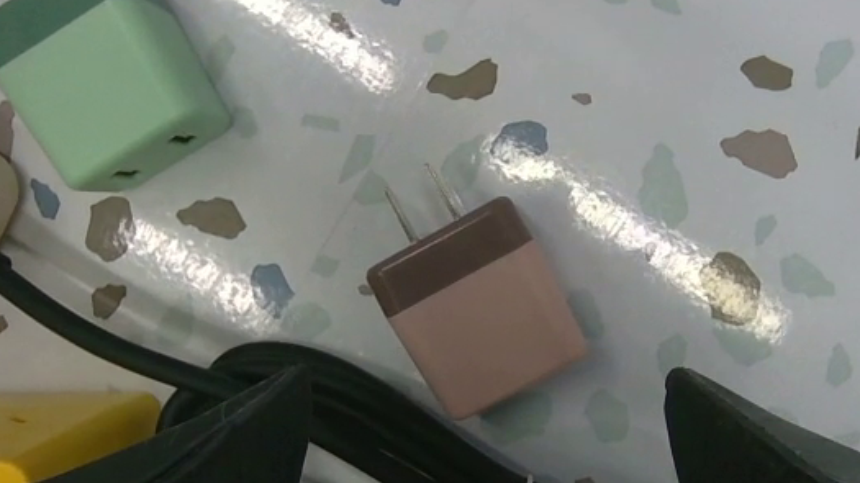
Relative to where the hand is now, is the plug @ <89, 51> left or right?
left
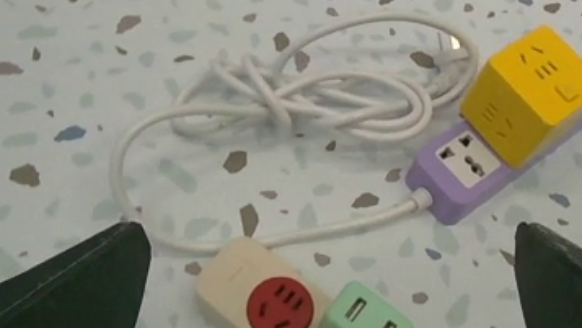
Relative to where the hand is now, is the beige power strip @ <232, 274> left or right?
left
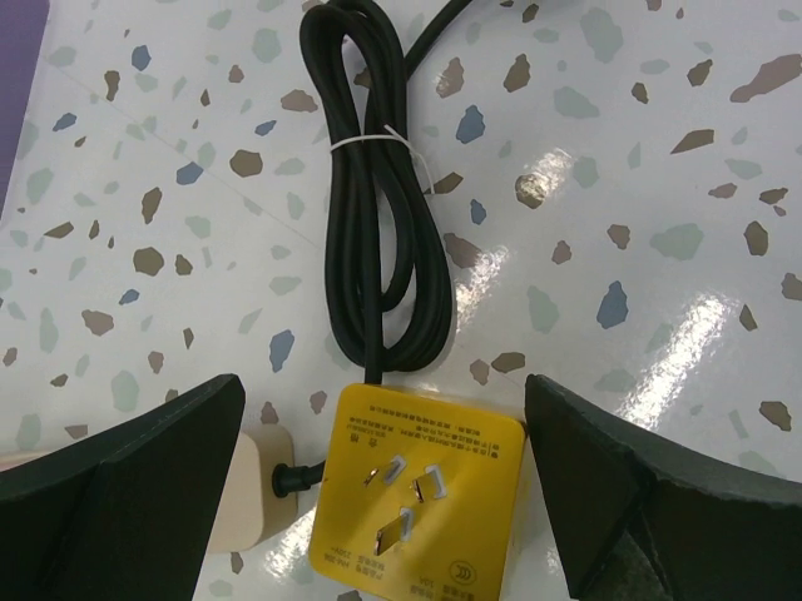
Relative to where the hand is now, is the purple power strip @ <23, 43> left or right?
left
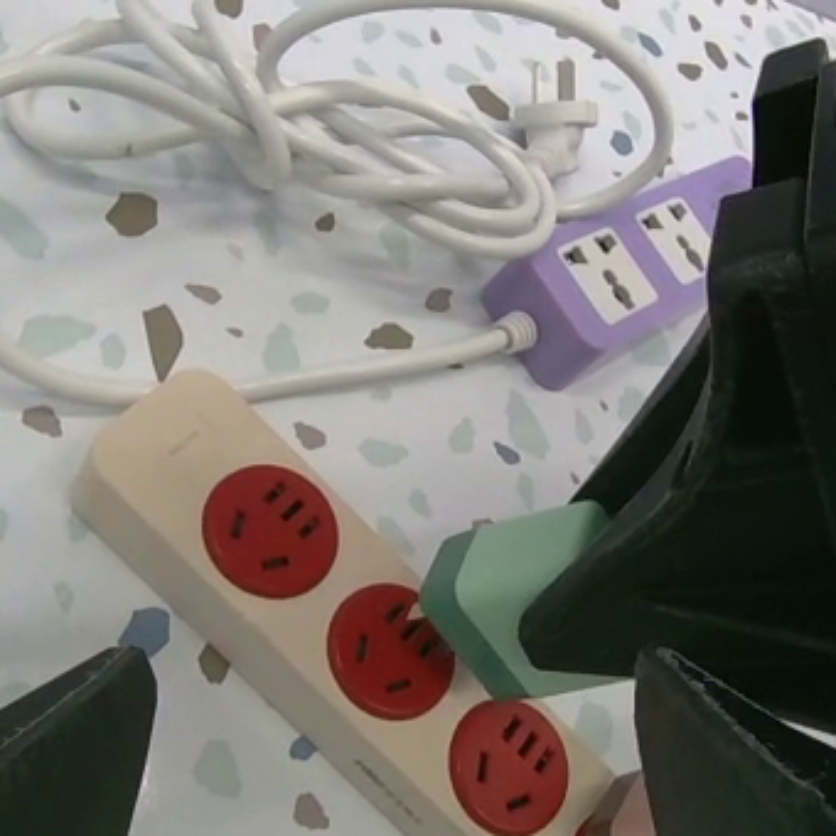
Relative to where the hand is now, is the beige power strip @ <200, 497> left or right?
left
